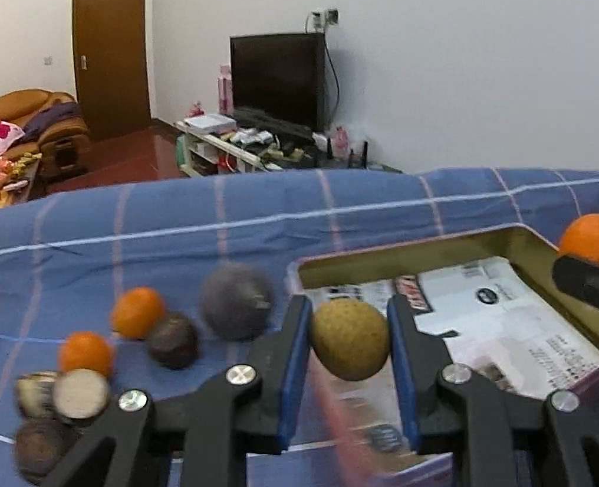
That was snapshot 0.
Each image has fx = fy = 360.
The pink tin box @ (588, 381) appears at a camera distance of 0.131 meters.
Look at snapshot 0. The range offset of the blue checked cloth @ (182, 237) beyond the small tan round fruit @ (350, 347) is 0.177 meters.
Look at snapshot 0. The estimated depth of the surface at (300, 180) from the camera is 0.305 meters.
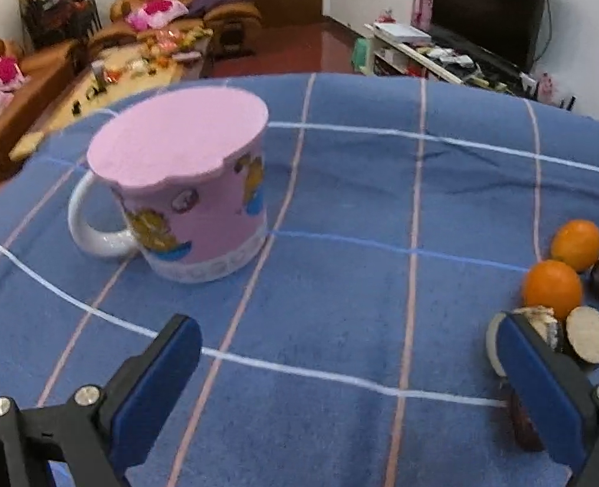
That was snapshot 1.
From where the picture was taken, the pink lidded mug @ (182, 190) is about 0.156 meters away.
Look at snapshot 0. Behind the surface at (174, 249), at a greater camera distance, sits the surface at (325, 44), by 1.068 meters.
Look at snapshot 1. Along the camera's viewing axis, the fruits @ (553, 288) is 0.155 meters out.
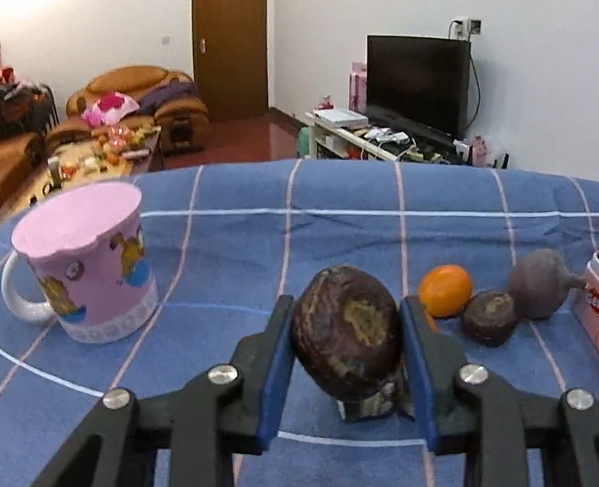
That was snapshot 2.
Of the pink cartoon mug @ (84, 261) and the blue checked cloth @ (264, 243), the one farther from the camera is the blue checked cloth.
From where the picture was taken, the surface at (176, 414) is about 0.070 meters away.
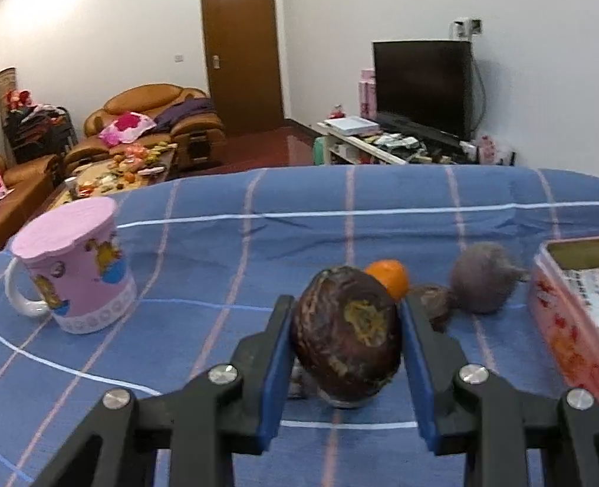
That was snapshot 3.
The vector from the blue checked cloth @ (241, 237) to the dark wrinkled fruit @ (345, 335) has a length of 0.228 meters.
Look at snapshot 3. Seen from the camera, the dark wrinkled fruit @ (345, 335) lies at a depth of 0.099 meters.
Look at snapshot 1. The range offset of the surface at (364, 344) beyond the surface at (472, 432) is 0.037 meters.
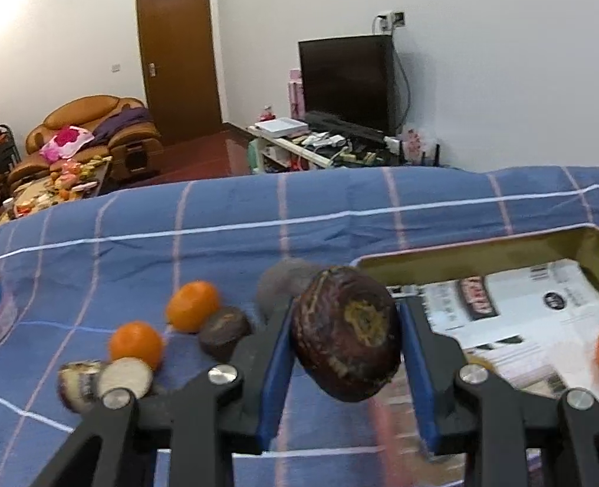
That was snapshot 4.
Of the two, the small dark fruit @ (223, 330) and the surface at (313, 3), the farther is the surface at (313, 3).
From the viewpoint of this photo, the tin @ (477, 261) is 0.232 meters away.
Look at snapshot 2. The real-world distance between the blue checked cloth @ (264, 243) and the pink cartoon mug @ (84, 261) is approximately 0.143 meters.
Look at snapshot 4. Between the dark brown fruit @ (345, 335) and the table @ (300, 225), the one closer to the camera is the dark brown fruit.
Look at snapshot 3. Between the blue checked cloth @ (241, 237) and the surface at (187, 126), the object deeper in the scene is the surface at (187, 126).
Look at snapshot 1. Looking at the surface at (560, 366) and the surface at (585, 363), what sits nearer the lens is the surface at (560, 366).
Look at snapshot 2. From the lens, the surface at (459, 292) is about 0.219 meters away.
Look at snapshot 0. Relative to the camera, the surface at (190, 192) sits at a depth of 0.296 meters.
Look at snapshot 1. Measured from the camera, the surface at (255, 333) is 0.180 meters away.
